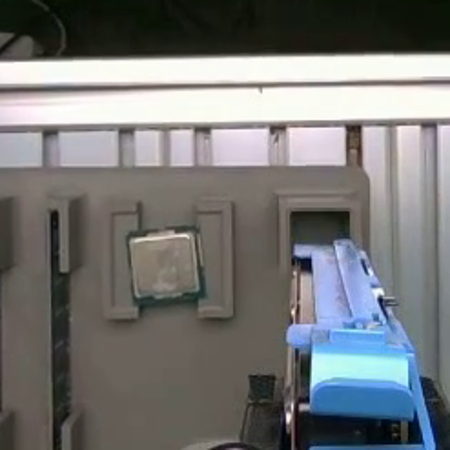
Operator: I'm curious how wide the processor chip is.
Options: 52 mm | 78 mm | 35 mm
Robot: 35 mm
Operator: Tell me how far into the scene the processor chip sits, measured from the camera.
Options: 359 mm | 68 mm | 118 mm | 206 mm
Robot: 359 mm
